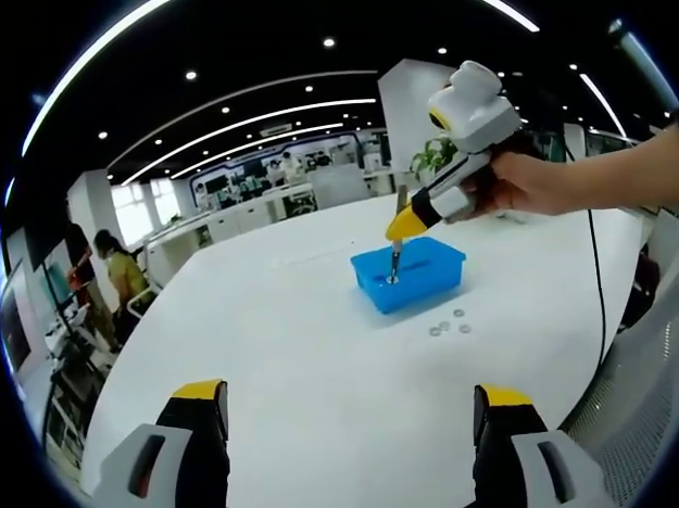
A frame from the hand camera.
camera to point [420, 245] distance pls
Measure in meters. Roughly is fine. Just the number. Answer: 0.43
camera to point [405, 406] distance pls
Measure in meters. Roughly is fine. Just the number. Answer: 0.18
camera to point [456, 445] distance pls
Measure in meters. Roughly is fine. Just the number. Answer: 0.13
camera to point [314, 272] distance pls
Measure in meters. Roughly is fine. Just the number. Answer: 0.50
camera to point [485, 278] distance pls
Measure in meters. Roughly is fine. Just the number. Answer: 0.35
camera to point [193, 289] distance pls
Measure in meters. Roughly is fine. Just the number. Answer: 0.58
